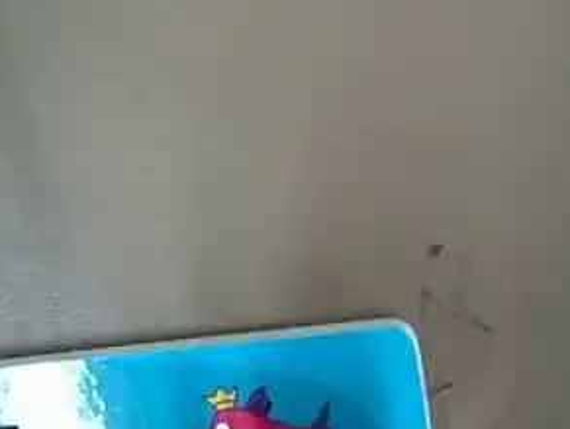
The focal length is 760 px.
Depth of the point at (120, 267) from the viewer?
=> 16.5 centimetres
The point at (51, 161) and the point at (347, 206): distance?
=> 6.2 centimetres
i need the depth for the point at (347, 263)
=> 15.5 centimetres
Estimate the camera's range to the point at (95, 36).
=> 15.7 centimetres
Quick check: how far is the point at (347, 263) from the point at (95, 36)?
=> 6.7 centimetres
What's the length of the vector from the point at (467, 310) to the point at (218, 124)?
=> 6.3 centimetres
